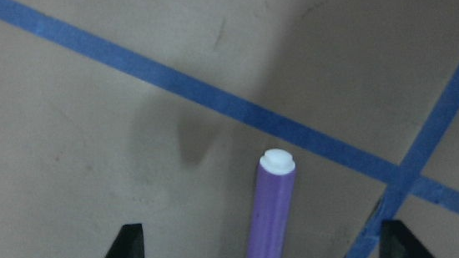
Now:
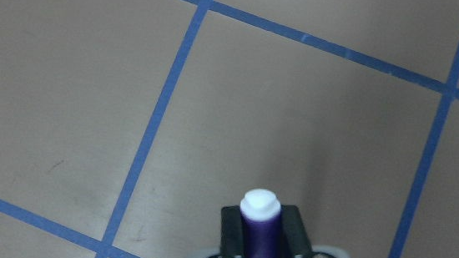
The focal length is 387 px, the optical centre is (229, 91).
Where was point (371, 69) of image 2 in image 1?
out of view
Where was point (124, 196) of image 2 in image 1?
[457, 82]
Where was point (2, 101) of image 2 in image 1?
out of view
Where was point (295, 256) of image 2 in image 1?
on the gripper
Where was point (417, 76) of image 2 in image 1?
out of view
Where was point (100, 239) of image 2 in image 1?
[394, 159]
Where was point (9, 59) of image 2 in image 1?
out of view
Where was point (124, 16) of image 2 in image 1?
out of view
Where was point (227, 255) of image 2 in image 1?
on the gripper
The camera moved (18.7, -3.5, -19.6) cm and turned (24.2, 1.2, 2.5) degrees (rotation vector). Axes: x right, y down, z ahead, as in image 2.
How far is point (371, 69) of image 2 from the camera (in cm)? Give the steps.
Match in image 1: out of view, so can't triangulate
Depth ≈ 35.8 cm
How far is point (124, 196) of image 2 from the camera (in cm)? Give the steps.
Match in image 1: (457, 82)
Lens distortion: small
Without the rotation = (457, 82) rotated by (-24.2, -1.2, -2.5) degrees = (467, 242)
Shift in x = 467 - 124 = 343 px
Pixels from centre = 467 - 229 = 238 px
Depth = (focal length * move right - pixels from centre * move ahead) / shift = (387 * 18.7 - 238 * (-19.6)) / 343 = (7236.9 - (-4664.8)) / 343 = 11901.7 / 343 = 34.7 cm
